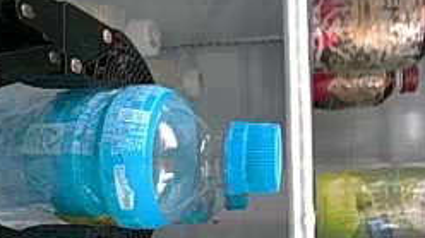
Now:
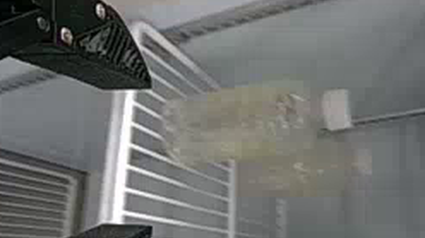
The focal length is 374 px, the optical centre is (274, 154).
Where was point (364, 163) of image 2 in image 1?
[190, 85]
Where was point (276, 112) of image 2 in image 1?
hidden
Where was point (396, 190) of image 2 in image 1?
[237, 109]
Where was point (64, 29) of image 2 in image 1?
on the gripper
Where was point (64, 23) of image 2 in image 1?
on the gripper
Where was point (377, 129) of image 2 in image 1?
[225, 51]
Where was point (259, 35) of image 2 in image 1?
out of view
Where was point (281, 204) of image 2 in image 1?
hidden
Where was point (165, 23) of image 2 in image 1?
out of view
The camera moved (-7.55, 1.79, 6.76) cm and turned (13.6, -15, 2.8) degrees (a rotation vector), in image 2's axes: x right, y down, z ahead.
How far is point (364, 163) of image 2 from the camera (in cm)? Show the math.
Same point in image 1: (190, 85)
Lens distortion: small
With the camera's turn undone = (190, 85) rotated by (-13.6, 15, -2.8) degrees = (289, 177)
Parallax in x = 289 − 364 = -75 px
Pixels from centre = 289 − 274 = 15 px
Depth = (focal length × move right − pixels from centre × move ahead) ÷ parallax = (374 × (-7.55) − 15 × 6.76) ÷ (-75) = (-2823.7 − 101.4) ÷ (-75) = -2925.1 ÷ (-75) = 39.0 cm
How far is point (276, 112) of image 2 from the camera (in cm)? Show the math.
Same point in image 1: hidden, so can't triangulate
Depth by eye ≈ 28.3 cm
